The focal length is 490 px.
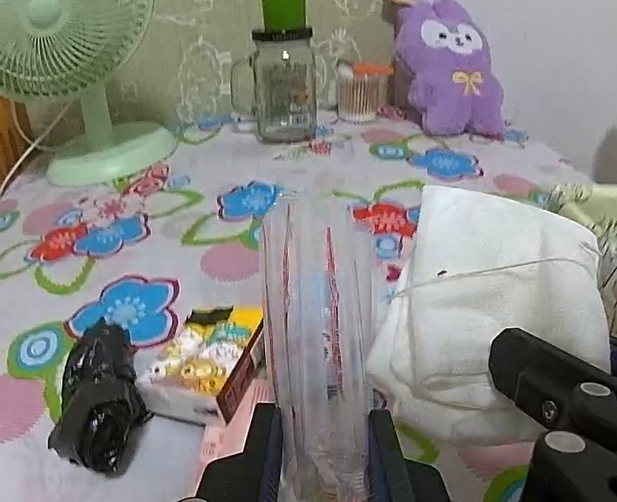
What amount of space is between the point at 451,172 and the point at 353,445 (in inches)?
17.31

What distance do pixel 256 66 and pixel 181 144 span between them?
0.476 ft

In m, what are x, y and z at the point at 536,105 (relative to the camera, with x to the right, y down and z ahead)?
(0.399, -0.265, 0.767)

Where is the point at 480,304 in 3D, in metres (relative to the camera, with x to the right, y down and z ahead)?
(0.050, 0.015, 0.134)

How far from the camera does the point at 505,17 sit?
677 mm

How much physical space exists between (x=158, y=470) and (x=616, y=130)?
98.3cm

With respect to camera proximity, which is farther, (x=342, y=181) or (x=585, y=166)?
(x=585, y=166)

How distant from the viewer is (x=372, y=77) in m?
0.62

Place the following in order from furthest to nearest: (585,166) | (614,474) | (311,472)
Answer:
(585,166) → (311,472) → (614,474)

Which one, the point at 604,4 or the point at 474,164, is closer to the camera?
the point at 474,164

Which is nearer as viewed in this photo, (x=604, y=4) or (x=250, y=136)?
(x=250, y=136)

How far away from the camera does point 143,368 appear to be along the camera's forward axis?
0.914ft

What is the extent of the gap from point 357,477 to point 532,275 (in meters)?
0.08

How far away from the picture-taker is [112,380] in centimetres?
21.5

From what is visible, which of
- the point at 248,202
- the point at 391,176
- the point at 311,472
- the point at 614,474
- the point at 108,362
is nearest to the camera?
the point at 614,474

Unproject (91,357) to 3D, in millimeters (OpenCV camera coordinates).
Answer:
(-122, 58, 248)

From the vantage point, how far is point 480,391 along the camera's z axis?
0.406ft

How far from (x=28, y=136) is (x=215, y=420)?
2.009ft

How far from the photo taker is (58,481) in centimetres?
20.8

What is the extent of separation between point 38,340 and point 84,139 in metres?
0.37

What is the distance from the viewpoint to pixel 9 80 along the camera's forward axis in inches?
16.27

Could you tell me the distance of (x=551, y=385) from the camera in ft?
0.32

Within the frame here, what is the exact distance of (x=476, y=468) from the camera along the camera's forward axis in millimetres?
213
